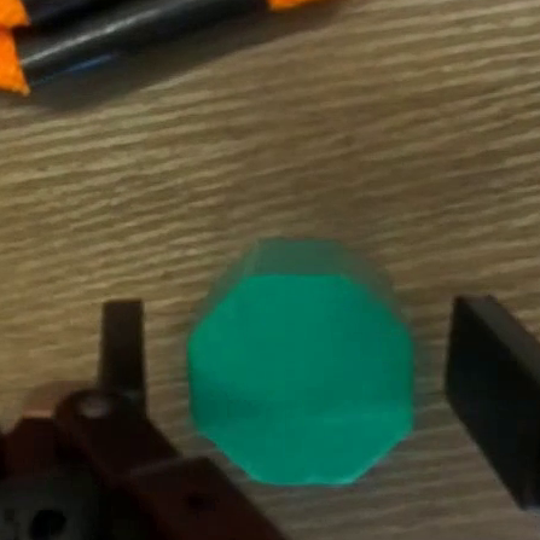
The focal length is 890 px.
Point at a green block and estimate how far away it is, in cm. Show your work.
Position in the image: (302, 341)
Edges: (189, 361), (412, 361)
Span in the image = 412 - 189 = 223 px
Actual span ~ 4.1 cm
Depth = focal length * actual span / span in the image = 890 * 4.1 / 223 = 16.4 cm
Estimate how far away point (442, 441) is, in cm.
19.9
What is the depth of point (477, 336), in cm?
15.5
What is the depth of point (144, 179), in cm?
20.1
